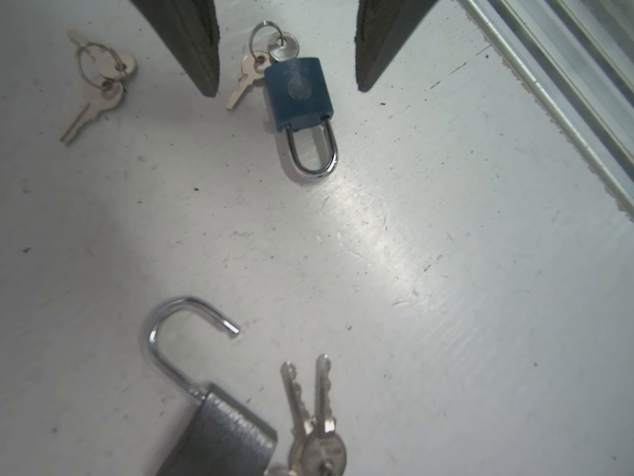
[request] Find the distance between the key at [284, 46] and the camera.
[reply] The camera's distance to the key at [284, 46] comes out to 11.5 cm.
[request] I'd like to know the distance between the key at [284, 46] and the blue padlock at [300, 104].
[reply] The segment joining the key at [284, 46] and the blue padlock at [300, 104] has a length of 3.5 cm.
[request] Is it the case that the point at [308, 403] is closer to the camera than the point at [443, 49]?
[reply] yes
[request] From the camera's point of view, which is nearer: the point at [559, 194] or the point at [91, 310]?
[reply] Comparing the point at [559, 194] with the point at [91, 310], the nearer to the camera is the point at [91, 310].
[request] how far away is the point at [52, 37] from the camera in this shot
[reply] From the lens, the point at [52, 37] is about 9.6 cm away.
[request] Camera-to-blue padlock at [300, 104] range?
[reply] The camera sees the blue padlock at [300, 104] at a depth of 10.2 cm.
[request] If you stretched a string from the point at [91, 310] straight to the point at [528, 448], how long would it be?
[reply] From the point at [91, 310] to the point at [528, 448] it is 17.3 cm.
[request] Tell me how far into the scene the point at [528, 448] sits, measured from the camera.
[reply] The range from the camera to the point at [528, 448] is 11.6 cm.
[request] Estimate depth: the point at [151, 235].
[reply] The point at [151, 235] lies at roughly 9.7 cm from the camera.
